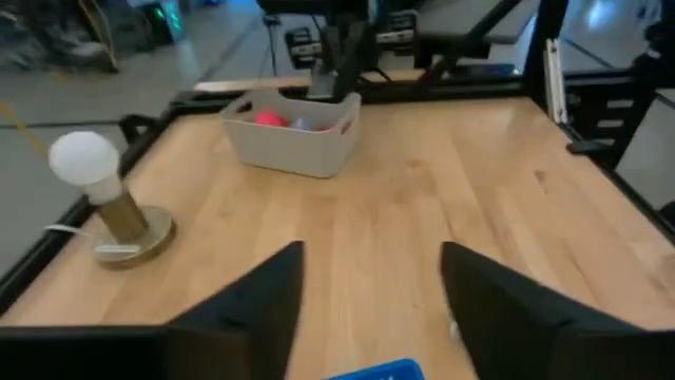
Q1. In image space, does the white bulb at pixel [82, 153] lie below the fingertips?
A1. no

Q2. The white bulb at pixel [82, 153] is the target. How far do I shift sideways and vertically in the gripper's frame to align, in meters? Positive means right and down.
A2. [-0.271, 0.023]

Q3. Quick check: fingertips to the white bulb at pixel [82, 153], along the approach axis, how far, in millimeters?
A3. 237

